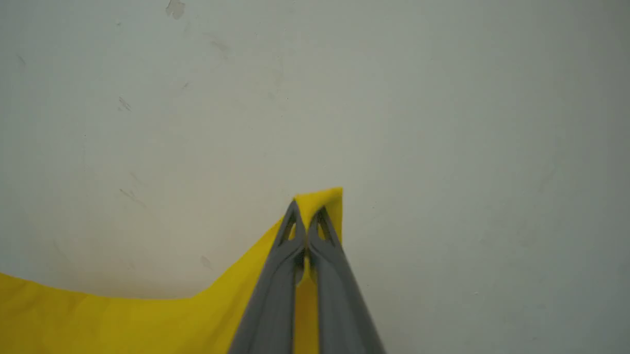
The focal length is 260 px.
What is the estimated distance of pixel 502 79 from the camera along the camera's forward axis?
204mm

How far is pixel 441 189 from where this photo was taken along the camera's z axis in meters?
0.226

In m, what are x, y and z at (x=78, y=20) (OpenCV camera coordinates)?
(-0.223, -0.148, 0.221)

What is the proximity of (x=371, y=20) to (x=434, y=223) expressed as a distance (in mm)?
183

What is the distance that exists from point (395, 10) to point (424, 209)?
0.170 m

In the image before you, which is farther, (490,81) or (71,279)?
(71,279)

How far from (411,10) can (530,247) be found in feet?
0.766

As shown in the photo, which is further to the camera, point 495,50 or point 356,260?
point 356,260

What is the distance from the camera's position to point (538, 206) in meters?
0.221

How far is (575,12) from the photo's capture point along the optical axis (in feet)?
0.596

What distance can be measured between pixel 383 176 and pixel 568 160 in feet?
0.503

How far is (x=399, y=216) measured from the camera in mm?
235

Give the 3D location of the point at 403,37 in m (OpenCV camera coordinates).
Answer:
(0.072, -0.115, 0.208)

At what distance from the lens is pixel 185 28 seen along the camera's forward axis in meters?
0.215

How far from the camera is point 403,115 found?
0.218 meters

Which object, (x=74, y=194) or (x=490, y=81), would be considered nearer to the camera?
(x=490, y=81)

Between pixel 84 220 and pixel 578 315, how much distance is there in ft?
1.751

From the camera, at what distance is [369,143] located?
225 mm

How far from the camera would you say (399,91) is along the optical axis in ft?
0.706

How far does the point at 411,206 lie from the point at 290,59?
16.7cm

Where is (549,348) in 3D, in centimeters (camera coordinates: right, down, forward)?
(24.7, 18.1, 26.0)
